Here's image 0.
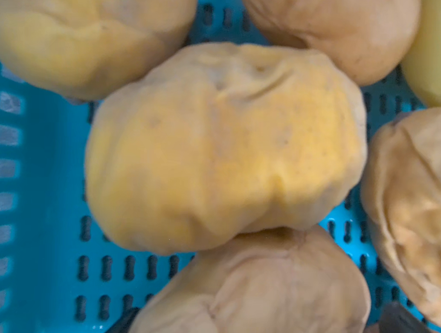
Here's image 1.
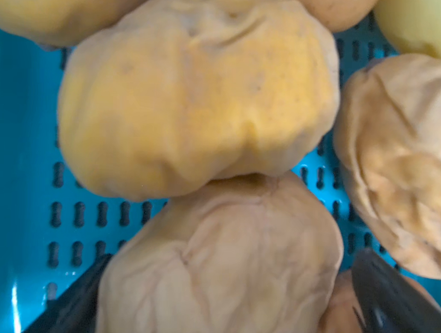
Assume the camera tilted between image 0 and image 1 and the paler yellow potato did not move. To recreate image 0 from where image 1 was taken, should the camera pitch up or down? Up.
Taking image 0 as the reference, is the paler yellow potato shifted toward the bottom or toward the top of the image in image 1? Toward the top.
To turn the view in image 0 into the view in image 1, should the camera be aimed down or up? Down.
